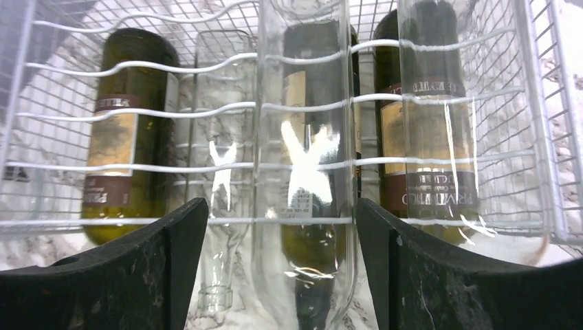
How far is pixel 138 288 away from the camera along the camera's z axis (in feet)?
0.27

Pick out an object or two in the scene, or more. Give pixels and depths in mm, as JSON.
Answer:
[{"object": "wine rack", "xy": [543, 117], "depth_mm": 161}]

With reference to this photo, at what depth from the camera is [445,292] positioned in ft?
0.20

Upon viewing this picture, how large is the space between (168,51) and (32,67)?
11.0 cm

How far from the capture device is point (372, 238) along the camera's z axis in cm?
12.0

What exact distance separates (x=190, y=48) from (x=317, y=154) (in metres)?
0.24

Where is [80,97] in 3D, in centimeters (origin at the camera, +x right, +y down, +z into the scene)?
(-26.9, -8.7, 37.3)

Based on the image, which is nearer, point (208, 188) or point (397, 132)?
point (397, 132)

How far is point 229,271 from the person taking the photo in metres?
0.30

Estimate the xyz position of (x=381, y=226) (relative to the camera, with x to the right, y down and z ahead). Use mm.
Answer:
(32, 21, 108)

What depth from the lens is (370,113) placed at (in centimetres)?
29.0

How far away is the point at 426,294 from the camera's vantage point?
0.236 feet

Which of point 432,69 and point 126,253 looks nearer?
point 126,253

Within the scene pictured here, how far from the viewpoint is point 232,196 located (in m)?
0.31

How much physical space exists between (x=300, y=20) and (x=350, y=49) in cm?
4.9

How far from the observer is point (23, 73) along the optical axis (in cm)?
23.1

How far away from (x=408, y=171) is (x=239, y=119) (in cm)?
19.1

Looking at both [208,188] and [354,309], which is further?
[208,188]
